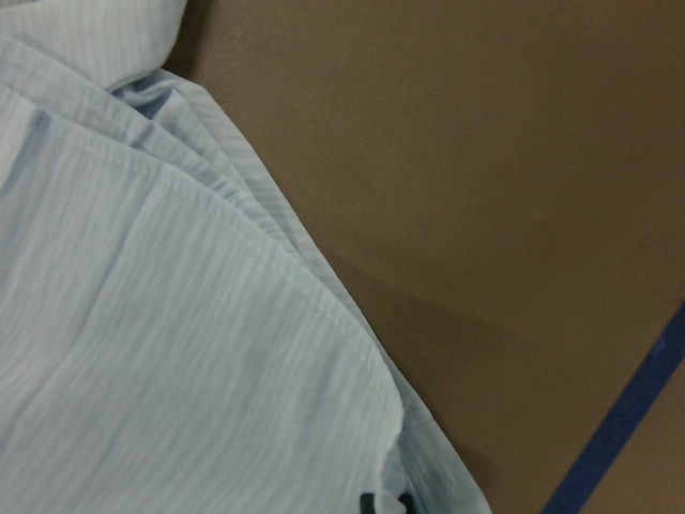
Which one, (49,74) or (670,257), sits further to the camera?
(49,74)

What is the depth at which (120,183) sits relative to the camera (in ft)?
0.598

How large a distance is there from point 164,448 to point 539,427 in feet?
0.427

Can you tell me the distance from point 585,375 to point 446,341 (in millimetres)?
47

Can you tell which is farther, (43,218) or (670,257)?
(43,218)

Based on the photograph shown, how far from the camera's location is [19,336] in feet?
0.611

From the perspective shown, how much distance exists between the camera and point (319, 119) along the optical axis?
0.182 meters

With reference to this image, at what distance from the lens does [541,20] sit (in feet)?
0.574

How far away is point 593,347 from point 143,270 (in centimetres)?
15.8

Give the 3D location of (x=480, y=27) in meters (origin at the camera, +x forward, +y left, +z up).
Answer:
(0.177, -0.049, 0.082)

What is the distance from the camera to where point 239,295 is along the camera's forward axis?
176 mm

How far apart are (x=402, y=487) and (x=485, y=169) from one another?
4.31 inches

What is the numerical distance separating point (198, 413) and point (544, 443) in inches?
4.68

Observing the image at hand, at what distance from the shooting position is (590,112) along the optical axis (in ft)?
0.559

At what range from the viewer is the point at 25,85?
0.191 m

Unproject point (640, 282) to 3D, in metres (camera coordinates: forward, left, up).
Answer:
(0.165, -0.099, -0.009)

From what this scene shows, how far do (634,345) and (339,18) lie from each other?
154mm

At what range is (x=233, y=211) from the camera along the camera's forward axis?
178 millimetres

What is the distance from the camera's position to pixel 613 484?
0.161 m

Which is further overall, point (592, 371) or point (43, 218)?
point (43, 218)

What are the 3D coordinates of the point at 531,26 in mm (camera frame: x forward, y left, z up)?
(175, -66, 81)
